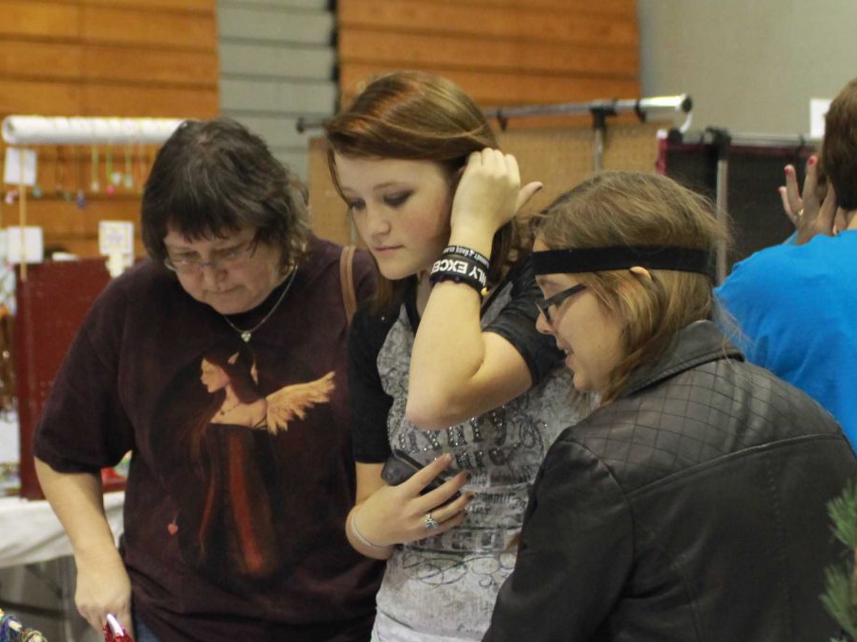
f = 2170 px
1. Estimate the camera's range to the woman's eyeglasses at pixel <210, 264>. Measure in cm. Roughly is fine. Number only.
279
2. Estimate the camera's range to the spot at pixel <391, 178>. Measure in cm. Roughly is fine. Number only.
251
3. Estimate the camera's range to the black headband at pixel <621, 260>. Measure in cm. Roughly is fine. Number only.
222
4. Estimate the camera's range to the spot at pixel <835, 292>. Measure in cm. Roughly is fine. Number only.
274
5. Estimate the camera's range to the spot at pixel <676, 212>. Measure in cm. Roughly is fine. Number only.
223
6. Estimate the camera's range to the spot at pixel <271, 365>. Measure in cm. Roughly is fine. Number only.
287
